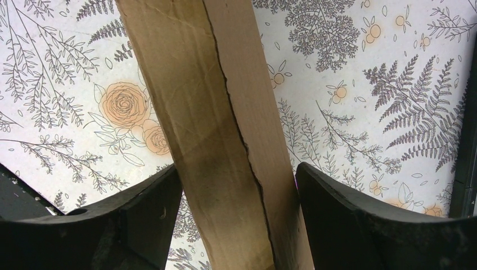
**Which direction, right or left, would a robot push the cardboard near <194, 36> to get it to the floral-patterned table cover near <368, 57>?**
right

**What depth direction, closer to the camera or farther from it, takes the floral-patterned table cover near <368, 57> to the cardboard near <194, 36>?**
closer

